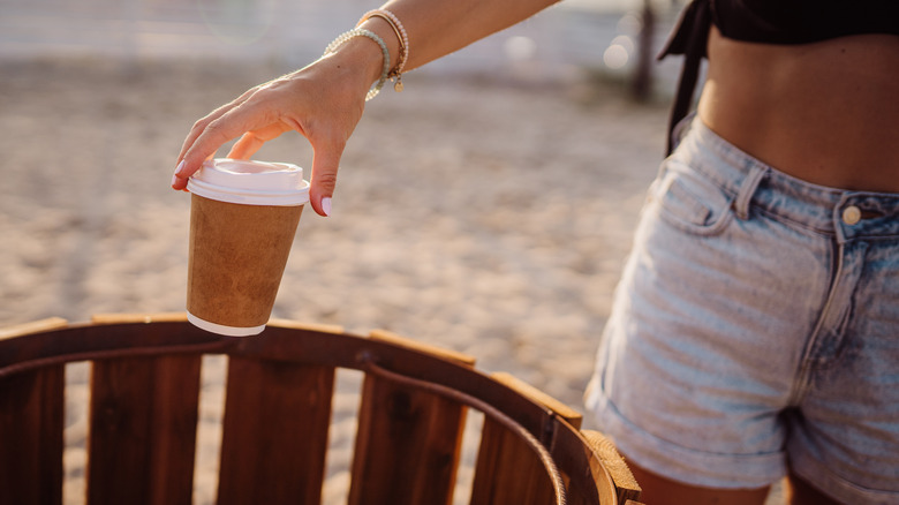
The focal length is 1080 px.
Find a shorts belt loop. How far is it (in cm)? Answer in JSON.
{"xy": [748, 190], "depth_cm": 83.8}
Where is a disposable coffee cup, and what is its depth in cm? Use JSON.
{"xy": [240, 241], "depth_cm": 75.7}
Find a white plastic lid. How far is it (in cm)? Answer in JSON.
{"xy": [250, 182], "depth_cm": 73.6}
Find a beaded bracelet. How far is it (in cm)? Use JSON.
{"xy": [399, 36], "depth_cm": 79.8}
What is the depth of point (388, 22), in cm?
79.7
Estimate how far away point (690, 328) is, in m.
0.864
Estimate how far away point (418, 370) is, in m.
0.892
